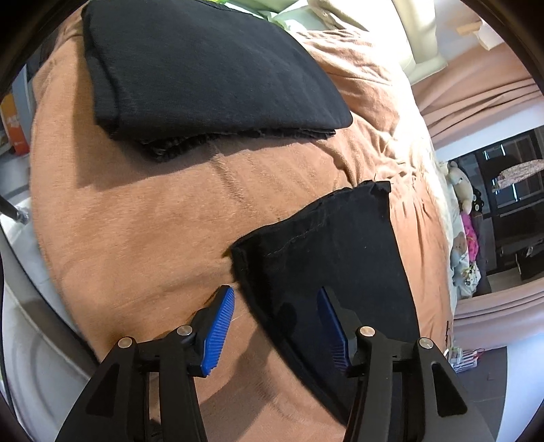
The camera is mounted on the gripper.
Pixel [337, 103] lies at roughly 231 mm from the camera.
The 3D distance between pixel [204, 385] and pixel [297, 236] comes to 121 mm.
The range from the camera to pixel [262, 343] is 122 mm.
Pixel [297, 236] lies at roughly 157 mm from the camera.
When pixel [164, 229] and pixel [291, 295] are compared by distance to the camera, the closer is pixel [164, 229].
The photo places pixel [198, 254] at a depth of 110 mm.
The estimated distance from pixel [262, 343] to pixel [337, 103] is 286 mm.
In this image, the depth of pixel [204, 385] is roughly 89 mm.
